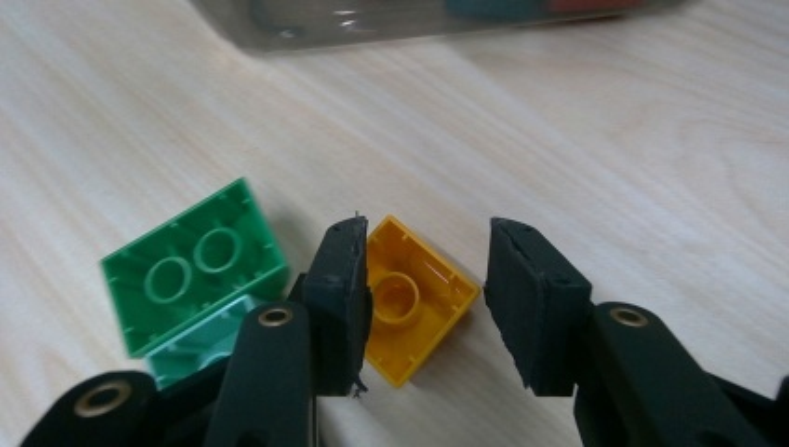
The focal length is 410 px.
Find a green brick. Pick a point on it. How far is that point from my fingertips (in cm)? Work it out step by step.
Where the fingertips would meet: pixel (425, 246), depth ≈ 11.2 cm
Green brick: pixel (207, 259), depth ≈ 11.6 cm
Ahead = object depth − fingertip depth = 11.6 − 11.2 = 0.4 cm
Right of the fingertips ≈ -6.2 cm
Down from the fingertips ≈ 0.4 cm
Total distance = √(ahead² + right² + down²) = √(0.4² + (-6.2)² + 0.4²) = 6.2 cm
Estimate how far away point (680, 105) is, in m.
0.136
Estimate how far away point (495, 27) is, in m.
0.154
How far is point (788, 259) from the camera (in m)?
0.116
